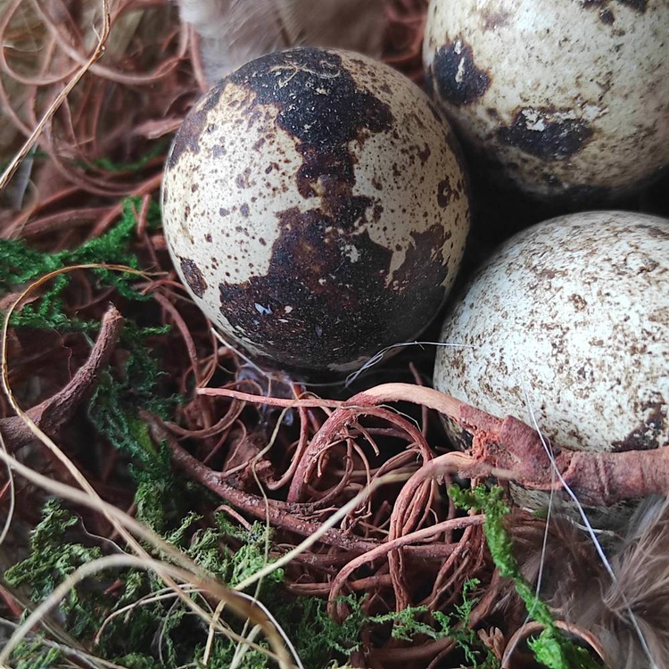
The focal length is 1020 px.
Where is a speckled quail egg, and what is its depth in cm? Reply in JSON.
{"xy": [315, 209], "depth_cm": 8.2}
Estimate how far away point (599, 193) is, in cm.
9.5
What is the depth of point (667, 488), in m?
0.076
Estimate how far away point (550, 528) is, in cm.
8.2
